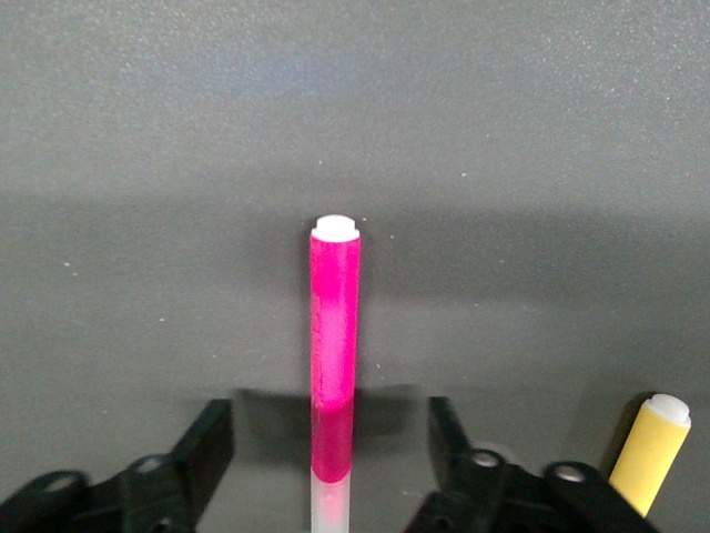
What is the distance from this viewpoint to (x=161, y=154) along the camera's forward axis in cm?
13.4

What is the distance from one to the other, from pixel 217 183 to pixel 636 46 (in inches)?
5.32

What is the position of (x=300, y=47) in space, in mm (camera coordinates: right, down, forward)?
(-17, -66, 126)

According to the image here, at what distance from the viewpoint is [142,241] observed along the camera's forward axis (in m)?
0.142

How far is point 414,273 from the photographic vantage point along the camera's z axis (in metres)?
0.148

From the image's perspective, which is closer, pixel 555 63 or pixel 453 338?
pixel 555 63

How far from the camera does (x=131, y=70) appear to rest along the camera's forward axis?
12.7 centimetres

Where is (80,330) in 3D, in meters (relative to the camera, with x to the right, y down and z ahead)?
(-0.099, 0.021, 0.151)

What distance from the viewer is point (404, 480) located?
174 millimetres

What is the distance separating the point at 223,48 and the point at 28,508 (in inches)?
4.97

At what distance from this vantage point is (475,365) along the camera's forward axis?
0.160 m

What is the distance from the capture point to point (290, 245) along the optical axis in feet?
0.473

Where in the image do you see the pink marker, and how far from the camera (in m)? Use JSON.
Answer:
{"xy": [333, 354], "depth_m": 0.144}

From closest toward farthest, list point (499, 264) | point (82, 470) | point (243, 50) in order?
point (243, 50), point (499, 264), point (82, 470)

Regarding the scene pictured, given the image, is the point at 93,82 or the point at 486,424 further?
the point at 486,424

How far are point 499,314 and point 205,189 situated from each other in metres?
0.109

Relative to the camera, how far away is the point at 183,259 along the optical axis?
5.69 inches

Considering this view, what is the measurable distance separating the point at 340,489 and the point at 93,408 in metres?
0.099
